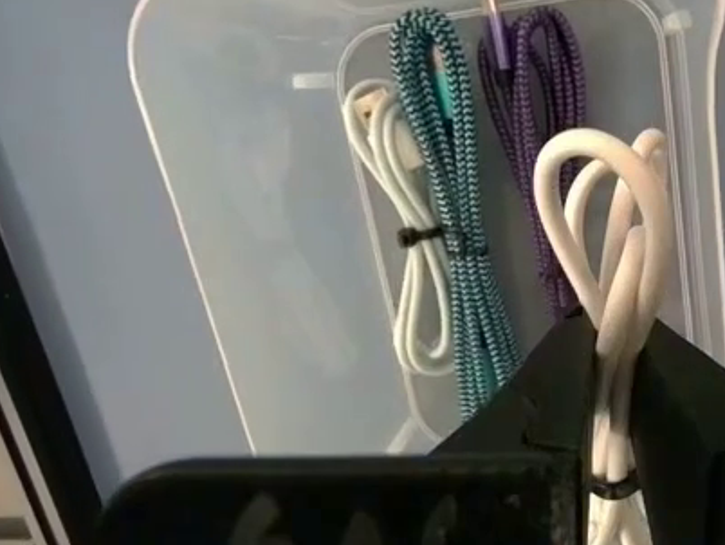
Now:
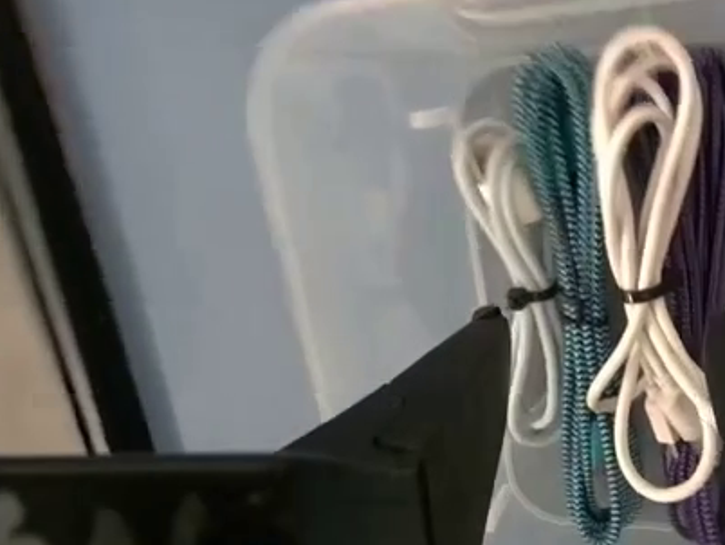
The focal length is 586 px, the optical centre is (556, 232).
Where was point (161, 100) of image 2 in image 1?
[40, 73]
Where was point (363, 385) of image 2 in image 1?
[264, 339]
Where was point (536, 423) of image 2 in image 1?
[433, 352]
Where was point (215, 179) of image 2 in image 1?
[103, 149]
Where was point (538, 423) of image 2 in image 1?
[434, 352]
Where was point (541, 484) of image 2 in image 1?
[438, 417]
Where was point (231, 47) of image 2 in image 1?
[109, 19]
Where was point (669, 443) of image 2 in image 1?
hidden
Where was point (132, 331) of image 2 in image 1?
[27, 306]
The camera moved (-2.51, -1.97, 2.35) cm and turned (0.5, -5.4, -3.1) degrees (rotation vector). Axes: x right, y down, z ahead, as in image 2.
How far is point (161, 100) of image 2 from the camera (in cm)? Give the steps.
Same point in image 1: (40, 73)
Lens distortion: too large to triangulate
Depth: about 21.6 cm
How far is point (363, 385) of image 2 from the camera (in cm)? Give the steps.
Same point in image 1: (264, 339)
Lens distortion: small
Without the rotation = (264, 339) rotated by (-0.5, 5.4, 3.1) degrees = (324, 326)
Disparity in y = 326 - 385 = -59 px
Pixels from centre = 326 - 232 = 94 px
Depth = (focal length * move down - pixels from centre * move ahead) / disparity = (586 * (-1.97) - 94 * 2.35) / (-59) = (-1154.42 - 220.9) / (-59) = -1375.32 / (-59) = 23.3 cm
